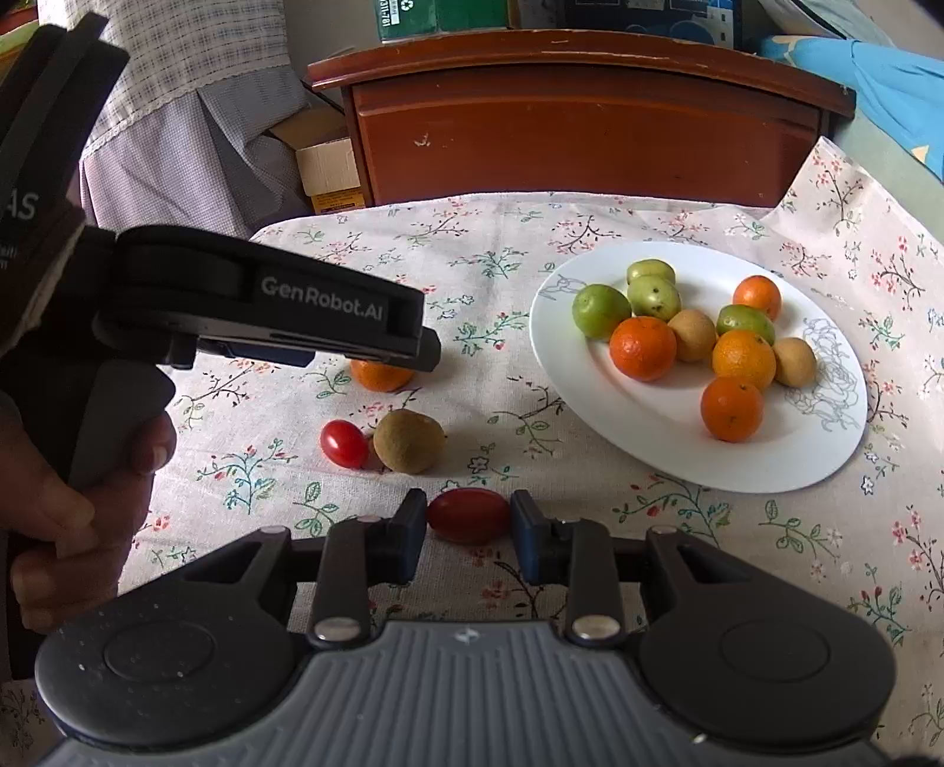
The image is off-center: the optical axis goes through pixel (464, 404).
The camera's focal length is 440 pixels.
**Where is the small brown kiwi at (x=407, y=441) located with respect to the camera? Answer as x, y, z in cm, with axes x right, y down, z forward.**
(-2.3, 1.8, 17.7)

